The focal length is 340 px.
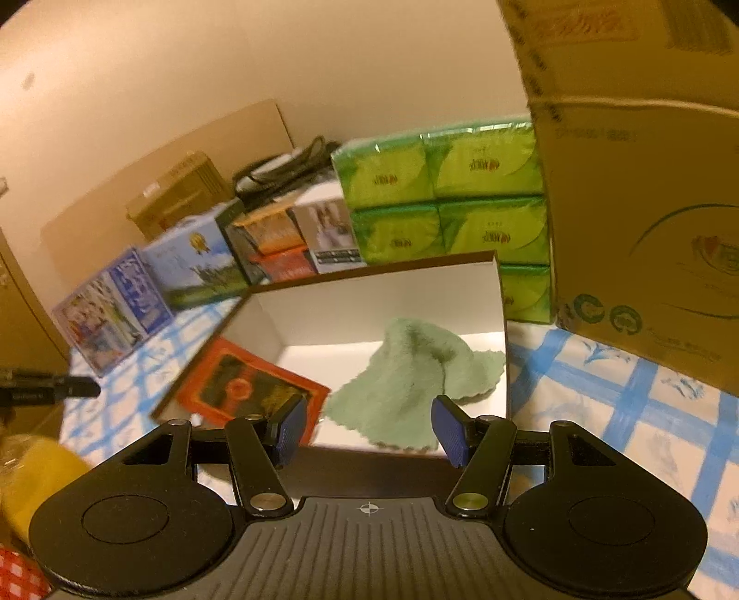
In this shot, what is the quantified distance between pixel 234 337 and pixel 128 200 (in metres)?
1.310

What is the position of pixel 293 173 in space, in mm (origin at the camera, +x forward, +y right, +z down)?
(1203, -279, -546)

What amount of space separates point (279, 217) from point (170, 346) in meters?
0.387

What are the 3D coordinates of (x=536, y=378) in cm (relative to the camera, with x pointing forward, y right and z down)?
(33.4, 18.0, 6.4)

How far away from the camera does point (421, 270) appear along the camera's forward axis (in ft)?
1.271

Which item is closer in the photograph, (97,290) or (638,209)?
(638,209)

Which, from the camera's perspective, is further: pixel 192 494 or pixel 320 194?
pixel 320 194

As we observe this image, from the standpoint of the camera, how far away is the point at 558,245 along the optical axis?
0.324 m

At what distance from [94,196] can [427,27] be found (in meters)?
1.473

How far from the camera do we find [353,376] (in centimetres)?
43.9

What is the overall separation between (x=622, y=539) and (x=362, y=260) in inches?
20.73

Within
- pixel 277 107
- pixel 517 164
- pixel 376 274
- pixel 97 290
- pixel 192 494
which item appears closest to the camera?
pixel 192 494

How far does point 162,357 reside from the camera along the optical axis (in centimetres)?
66.6

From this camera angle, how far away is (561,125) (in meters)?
0.235

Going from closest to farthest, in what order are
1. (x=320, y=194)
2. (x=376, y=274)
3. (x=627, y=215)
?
1. (x=627, y=215)
2. (x=376, y=274)
3. (x=320, y=194)

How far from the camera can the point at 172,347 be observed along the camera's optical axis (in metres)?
0.681

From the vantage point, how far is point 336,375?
452 millimetres

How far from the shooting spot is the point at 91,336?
66.1 cm

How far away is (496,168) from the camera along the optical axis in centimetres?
32.8

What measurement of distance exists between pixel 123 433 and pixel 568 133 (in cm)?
75.9

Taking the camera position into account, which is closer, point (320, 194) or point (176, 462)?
point (176, 462)

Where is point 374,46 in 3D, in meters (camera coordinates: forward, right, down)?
(0.883, 0.024, -0.902)

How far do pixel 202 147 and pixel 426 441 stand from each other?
163.2 cm
